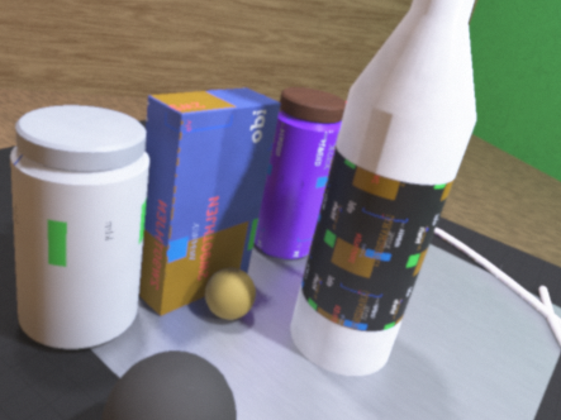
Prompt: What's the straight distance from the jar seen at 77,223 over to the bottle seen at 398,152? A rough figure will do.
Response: That's roughly 18cm.

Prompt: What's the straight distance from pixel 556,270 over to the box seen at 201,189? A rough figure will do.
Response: That's roughly 42cm.

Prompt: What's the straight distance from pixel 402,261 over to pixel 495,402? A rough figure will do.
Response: That's roughly 14cm.

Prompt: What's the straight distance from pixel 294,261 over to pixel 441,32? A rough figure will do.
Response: That's roughly 26cm.

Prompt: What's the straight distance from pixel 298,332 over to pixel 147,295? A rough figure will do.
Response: That's roughly 11cm.

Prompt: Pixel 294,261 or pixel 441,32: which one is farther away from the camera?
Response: Pixel 294,261 is further away.

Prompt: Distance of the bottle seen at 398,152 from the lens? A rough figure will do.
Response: 28cm.

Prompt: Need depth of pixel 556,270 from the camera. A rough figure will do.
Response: It's roughly 55cm from the lens.

